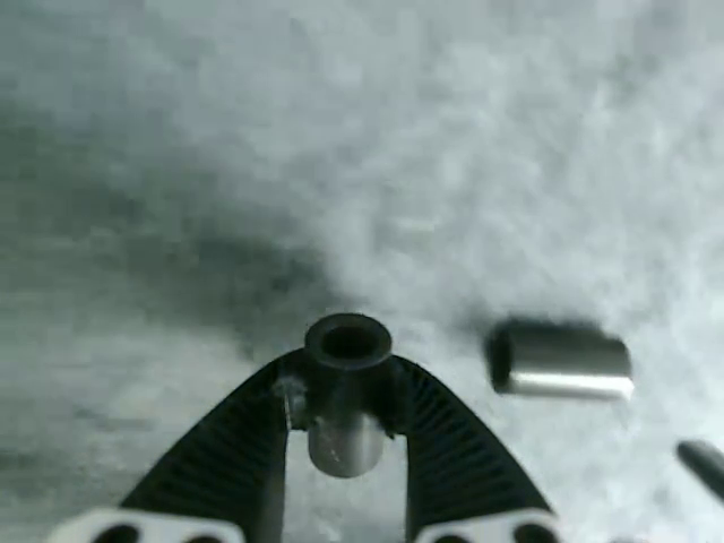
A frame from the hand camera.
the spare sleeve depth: 12.8 centimeters
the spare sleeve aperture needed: 1.9 centimeters
